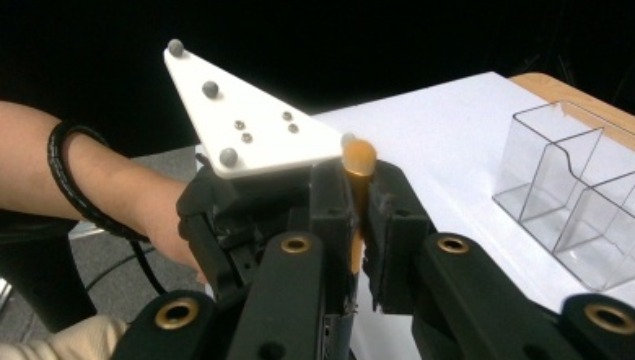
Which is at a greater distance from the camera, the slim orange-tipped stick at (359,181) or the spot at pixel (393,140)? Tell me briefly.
That would be the spot at pixel (393,140).
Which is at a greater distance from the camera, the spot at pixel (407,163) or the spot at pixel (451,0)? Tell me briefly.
That would be the spot at pixel (451,0).
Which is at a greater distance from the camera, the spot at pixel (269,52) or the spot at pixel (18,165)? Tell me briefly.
That would be the spot at pixel (269,52).
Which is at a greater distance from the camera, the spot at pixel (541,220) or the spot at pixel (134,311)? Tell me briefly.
That would be the spot at pixel (134,311).
